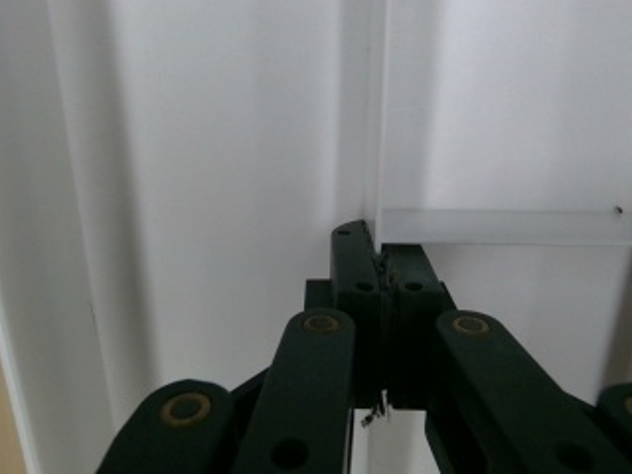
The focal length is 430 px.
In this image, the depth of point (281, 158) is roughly 0.17 metres.
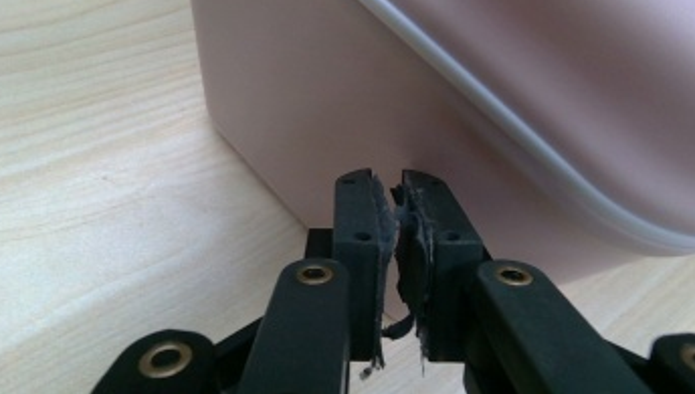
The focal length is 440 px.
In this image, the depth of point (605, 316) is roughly 0.21 metres.
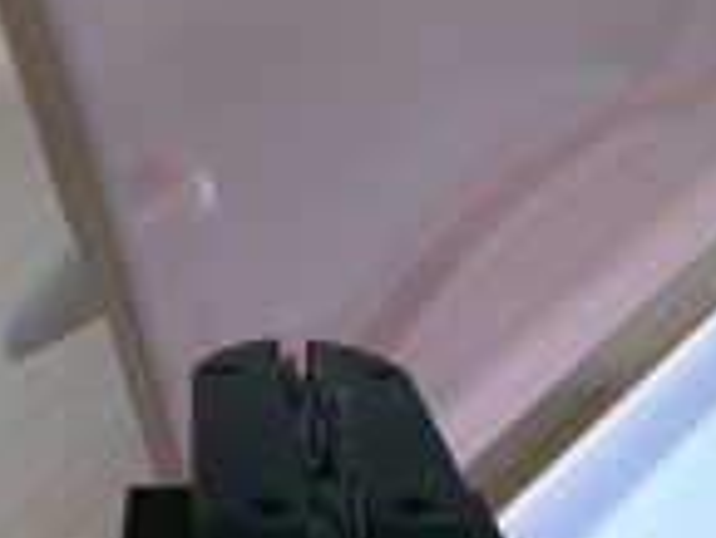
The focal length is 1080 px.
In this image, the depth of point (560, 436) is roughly 0.37 metres.
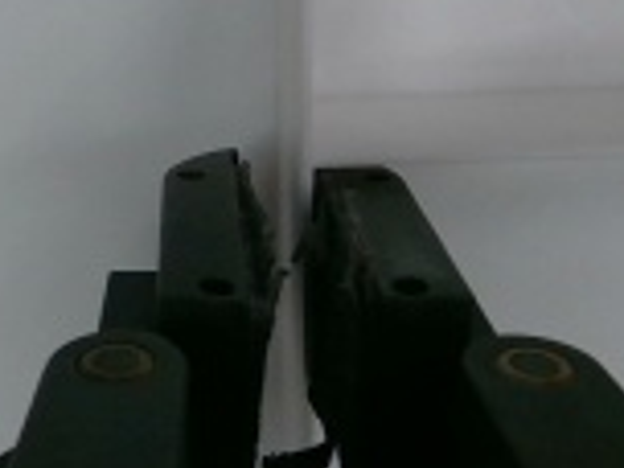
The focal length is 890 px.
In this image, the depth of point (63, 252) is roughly 0.12 metres.
